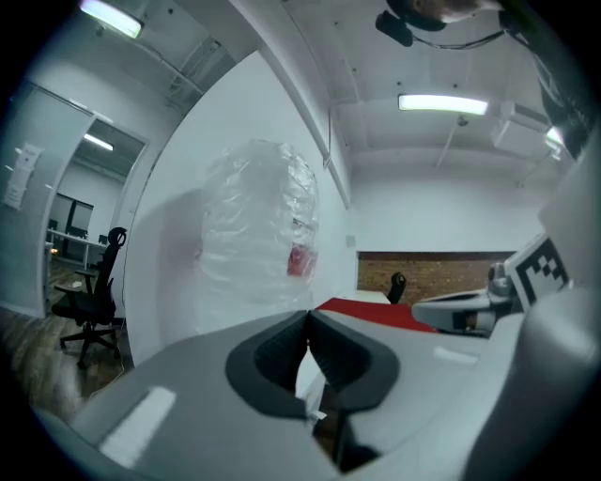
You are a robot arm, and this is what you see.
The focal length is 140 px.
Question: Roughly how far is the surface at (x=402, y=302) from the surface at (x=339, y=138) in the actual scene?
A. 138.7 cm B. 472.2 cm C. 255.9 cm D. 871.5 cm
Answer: C

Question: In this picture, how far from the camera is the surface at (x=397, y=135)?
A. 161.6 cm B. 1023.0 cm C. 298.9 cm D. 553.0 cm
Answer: A

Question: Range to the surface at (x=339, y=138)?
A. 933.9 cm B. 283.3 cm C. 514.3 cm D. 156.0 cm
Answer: D

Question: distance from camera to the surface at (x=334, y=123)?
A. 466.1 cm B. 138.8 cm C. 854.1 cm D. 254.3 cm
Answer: B

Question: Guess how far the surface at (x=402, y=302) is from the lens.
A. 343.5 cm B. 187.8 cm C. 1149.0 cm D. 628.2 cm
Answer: B

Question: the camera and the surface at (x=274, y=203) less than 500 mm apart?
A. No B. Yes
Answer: B

